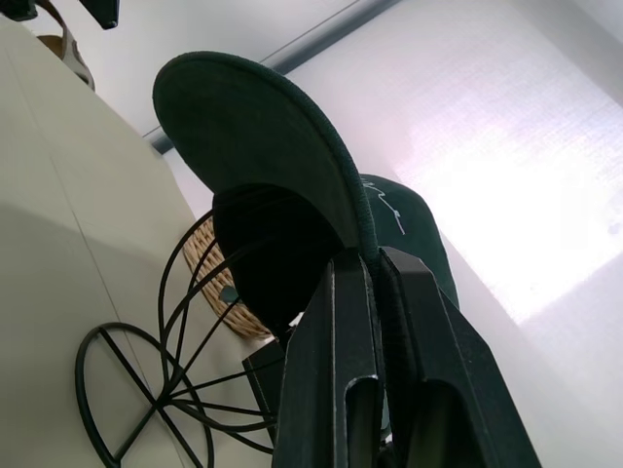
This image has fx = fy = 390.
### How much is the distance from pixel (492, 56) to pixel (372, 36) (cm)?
27.4 centimeters

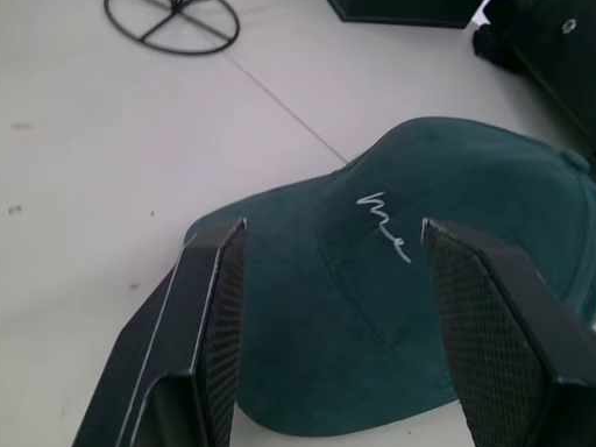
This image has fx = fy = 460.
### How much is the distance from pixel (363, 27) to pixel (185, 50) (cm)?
23.0 centimeters

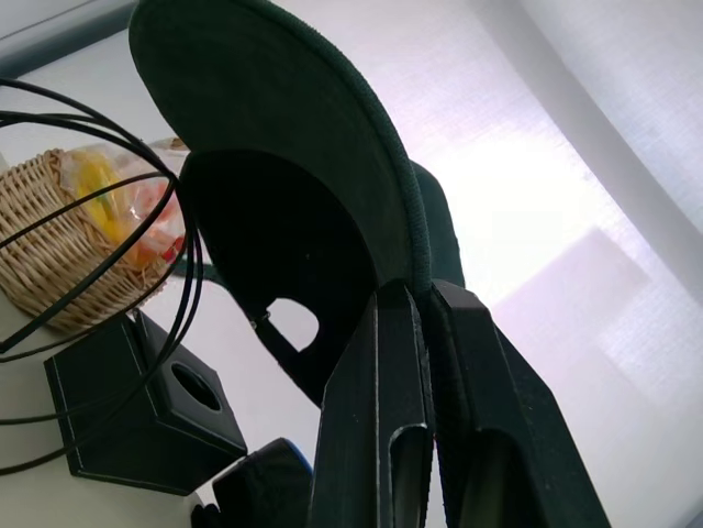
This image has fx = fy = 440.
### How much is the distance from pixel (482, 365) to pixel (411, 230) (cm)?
3.1 centimeters

